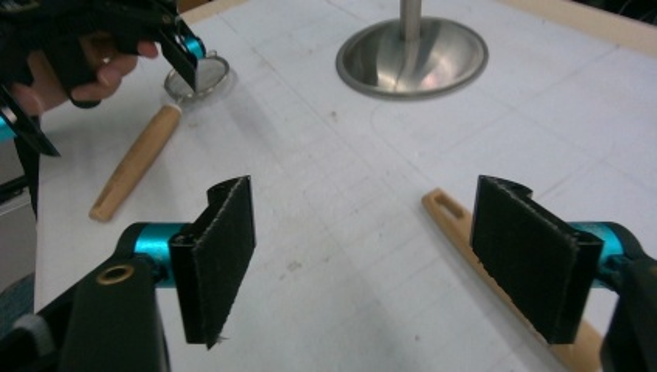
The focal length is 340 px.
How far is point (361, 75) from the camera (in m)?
0.32
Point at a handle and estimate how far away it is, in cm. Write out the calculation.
Pixel: (149, 143)
Edge pixels: (95, 219), (175, 107)
Size in the image = √((175 − 95)² + (219 − 107)²) = 138 px
Real size ≈ 12.0 cm
Depth = focal length × real size / size in the image = 340 × 12.0 / 138 = 29.6 cm
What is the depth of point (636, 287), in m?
0.06
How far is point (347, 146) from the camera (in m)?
0.27
